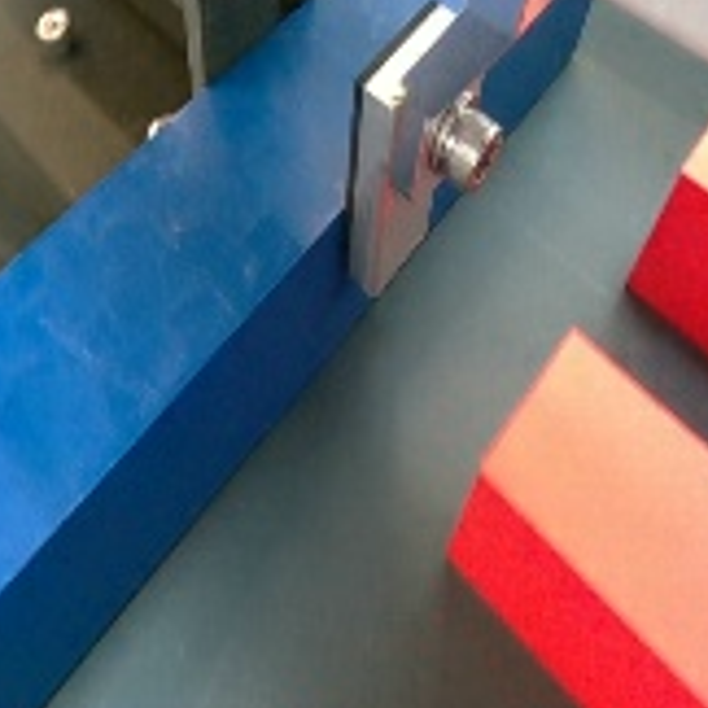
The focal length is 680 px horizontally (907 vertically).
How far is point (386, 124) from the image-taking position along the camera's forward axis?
106 mm

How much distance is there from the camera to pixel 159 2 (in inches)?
7.32

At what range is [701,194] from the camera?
151 mm

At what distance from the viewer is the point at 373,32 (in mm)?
146

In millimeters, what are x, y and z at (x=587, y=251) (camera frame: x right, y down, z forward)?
(58, -20, 179)

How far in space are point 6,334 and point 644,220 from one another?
15.5cm

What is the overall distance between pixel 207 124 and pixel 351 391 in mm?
55

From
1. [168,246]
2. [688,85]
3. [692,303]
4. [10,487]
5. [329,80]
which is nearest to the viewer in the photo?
[10,487]

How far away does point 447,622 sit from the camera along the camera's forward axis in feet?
0.45

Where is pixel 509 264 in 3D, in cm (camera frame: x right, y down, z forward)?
(3.8, -1.7, 17.6)

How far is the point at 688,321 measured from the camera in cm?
16.9

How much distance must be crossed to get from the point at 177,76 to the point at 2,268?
84 millimetres

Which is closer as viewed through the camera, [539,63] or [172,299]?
[172,299]

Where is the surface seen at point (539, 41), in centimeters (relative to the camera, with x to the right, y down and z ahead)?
(4.6, -5.9, 17.6)

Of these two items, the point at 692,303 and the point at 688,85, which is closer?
the point at 692,303

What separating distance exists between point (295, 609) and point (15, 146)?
114 millimetres

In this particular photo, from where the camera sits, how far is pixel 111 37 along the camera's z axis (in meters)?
0.19

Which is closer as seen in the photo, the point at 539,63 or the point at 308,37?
the point at 308,37

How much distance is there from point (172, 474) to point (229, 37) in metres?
0.07

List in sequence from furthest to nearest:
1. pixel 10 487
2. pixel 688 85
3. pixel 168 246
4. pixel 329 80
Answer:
pixel 688 85 → pixel 329 80 → pixel 168 246 → pixel 10 487

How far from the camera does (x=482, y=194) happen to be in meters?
0.18

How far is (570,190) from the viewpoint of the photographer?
7.40 inches

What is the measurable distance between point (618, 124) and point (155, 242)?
141mm
